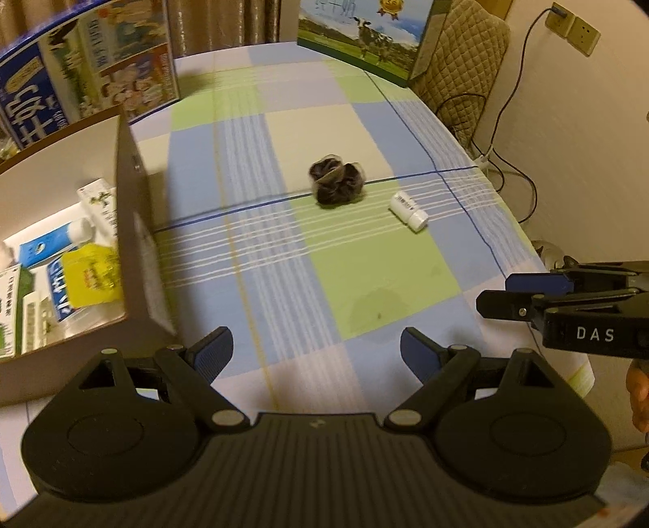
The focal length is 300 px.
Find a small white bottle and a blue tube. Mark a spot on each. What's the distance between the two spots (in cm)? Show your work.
Small white bottle: pixel (406, 209), depth: about 33.3 cm
Blue tube: pixel (57, 243), depth: about 26.0 cm
Gap across the image: about 41.2 cm
Depth gap = 33.3 - 26.0 = 7.3 cm
Straight-line distance = sqrt(gap across the image^2 + depth gap^2) = sqrt(41.2^2 + 7.3^2) = 41.8 cm
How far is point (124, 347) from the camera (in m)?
0.174
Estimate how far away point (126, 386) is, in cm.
6.4
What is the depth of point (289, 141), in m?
0.397
